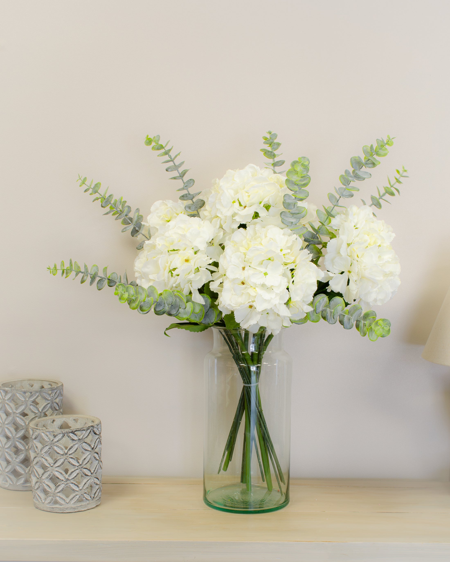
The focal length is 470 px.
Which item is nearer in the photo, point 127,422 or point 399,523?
point 399,523

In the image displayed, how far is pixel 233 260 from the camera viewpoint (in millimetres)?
714

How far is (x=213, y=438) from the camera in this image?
895 mm

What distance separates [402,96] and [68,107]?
0.74 meters

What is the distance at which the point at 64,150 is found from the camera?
3.41 feet

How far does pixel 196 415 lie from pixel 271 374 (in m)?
0.25

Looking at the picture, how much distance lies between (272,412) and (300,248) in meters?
0.33

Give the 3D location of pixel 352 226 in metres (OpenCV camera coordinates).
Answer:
(0.21, -0.09, 0.77)

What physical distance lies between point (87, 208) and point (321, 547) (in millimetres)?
799

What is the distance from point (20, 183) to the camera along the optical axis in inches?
41.0

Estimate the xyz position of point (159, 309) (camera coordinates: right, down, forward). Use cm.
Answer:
(-10, 4, 71)

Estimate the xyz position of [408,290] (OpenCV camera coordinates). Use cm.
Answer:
(41, 2, 104)

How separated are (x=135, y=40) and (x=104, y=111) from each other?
0.55 ft

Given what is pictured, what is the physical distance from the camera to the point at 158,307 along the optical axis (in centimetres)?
71

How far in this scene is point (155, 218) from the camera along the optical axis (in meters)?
0.85

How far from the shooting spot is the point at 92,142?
3.41ft

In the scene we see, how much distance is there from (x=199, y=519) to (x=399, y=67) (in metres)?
1.01

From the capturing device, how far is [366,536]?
2.54 feet

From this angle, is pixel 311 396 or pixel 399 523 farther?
pixel 311 396

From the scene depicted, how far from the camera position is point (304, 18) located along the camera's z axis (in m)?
1.03
